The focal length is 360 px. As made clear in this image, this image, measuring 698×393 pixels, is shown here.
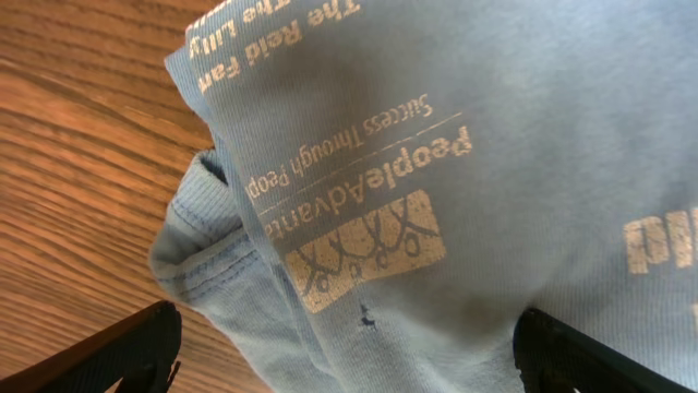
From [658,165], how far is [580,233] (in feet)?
0.072

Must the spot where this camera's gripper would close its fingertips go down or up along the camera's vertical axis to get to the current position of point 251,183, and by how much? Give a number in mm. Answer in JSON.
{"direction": "up", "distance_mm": 37}

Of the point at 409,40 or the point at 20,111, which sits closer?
the point at 409,40

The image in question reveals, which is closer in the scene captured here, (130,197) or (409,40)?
(409,40)

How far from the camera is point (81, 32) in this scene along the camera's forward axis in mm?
104

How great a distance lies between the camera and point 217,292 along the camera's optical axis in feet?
0.332

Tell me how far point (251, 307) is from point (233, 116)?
5.4 centimetres

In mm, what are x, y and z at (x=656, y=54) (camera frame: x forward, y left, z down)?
(77, -67, -31)

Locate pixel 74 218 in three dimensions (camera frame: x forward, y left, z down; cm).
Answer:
(12.0, 9.4, 0.7)

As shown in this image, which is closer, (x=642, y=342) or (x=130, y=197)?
(x=642, y=342)

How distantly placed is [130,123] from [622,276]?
14.2 cm

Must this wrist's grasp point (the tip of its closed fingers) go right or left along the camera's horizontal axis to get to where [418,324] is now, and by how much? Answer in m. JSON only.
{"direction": "right", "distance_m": 0.018}

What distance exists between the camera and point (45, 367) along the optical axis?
60 millimetres

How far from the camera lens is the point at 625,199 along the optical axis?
8.1 cm

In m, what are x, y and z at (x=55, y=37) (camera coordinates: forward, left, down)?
(0.105, 0.089, -0.048)

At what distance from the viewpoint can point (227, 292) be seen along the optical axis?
101mm

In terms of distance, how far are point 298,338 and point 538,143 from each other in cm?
8.4

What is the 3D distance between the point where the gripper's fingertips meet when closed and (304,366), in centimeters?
2.9

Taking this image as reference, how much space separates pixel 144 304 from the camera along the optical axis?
0.125m

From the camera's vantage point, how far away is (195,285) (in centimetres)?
10.1

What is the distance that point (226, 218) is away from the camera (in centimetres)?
9.9

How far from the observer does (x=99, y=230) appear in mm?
120

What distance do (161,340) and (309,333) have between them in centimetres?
3.7

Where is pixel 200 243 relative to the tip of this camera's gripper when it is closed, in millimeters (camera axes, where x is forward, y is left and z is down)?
(7, 43, -20)

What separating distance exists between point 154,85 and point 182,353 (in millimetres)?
93
